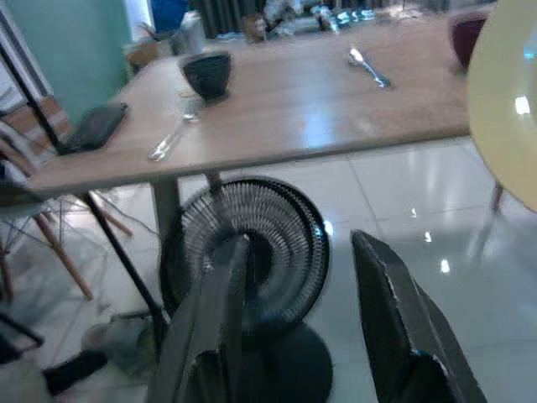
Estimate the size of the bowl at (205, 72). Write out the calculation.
True span ≈ 8.0 cm
Edges: (205, 53), (205, 100)
Span in pixels = 100 − 53 = 47 px
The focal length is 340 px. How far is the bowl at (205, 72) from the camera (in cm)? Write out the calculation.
Depth = focal length × true span ÷ span in pixels = 340 × 8.0 ÷ 47 = 57.9 cm
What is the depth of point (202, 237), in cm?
58.9
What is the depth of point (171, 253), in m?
0.573
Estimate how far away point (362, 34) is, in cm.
83.9
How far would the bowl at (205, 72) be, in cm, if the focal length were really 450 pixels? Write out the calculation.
Depth = focal length × true span ÷ span in pixels = 450 × 8.0 ÷ 47 = 76.6 cm
